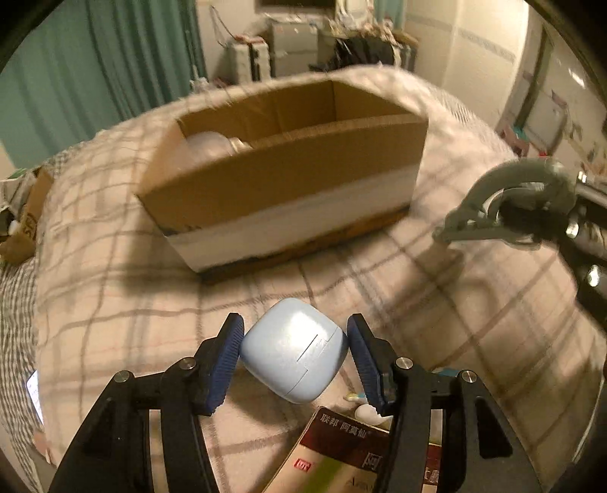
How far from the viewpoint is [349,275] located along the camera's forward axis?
7.68 inches

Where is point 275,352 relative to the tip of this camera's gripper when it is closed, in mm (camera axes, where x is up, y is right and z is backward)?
(-8, -8, 29)

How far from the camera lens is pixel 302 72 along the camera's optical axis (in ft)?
5.167

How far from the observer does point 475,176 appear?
189 millimetres

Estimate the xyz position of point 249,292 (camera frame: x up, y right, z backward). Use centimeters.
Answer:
(-2.7, -3.6, -18.5)

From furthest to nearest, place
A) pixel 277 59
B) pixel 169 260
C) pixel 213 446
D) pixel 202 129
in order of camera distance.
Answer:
1. pixel 277 59
2. pixel 202 129
3. pixel 169 260
4. pixel 213 446

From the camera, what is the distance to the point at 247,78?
57.23 inches

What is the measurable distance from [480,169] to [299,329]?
0.271 meters

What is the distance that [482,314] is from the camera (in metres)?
0.122

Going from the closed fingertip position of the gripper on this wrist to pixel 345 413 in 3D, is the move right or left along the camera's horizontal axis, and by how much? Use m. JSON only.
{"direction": "right", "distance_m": 0.033}

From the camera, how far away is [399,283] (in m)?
0.171

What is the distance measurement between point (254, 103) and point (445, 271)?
0.284 m

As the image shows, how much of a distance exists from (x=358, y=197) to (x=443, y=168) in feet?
0.476

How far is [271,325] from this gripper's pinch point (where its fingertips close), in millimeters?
23

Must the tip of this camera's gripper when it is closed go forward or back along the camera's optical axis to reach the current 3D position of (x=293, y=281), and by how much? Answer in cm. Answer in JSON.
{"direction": "forward", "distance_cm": 6.9}

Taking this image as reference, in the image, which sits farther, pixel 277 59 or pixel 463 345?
pixel 277 59

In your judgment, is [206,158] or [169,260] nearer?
[206,158]

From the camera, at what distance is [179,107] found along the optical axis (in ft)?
1.242

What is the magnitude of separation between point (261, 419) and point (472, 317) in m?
0.155

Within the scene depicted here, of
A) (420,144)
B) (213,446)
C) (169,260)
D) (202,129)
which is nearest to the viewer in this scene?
(213,446)

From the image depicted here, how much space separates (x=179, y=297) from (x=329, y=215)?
0.450ft

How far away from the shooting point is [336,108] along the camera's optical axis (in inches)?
10.82

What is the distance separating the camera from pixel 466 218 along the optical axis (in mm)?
114

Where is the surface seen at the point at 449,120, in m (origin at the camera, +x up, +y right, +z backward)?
(0.245, 0.275, -0.290)

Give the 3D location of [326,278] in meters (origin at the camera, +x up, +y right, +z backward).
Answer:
(-0.017, 0.028, -0.202)

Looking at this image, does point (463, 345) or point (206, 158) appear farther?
point (206, 158)

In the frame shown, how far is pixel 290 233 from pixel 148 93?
95.70 inches
